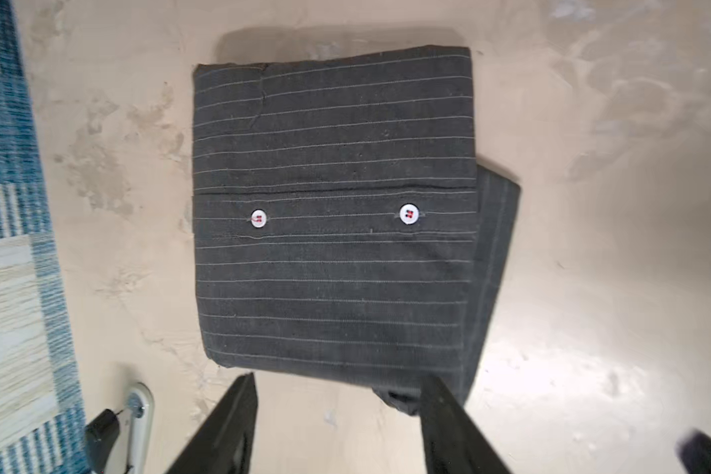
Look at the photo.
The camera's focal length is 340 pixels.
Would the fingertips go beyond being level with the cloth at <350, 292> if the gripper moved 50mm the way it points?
No
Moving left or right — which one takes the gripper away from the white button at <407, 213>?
left
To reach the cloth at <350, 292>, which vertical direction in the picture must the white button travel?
down
